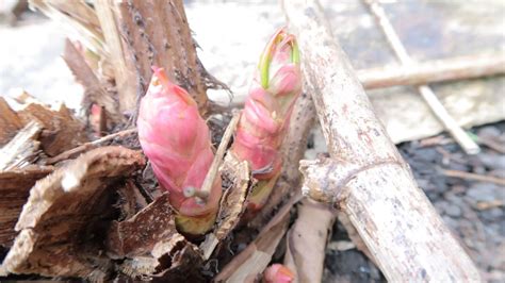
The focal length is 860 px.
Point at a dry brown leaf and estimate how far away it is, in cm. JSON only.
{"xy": [229, 201], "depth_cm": 18.7}
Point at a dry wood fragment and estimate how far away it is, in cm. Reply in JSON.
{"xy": [290, 156], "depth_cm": 22.1}
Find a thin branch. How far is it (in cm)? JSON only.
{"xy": [87, 146], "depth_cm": 19.7}
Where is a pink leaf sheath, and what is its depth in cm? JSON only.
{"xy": [269, 112], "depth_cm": 19.1}
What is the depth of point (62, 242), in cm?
17.1
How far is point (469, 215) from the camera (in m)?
0.237
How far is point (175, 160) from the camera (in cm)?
17.2
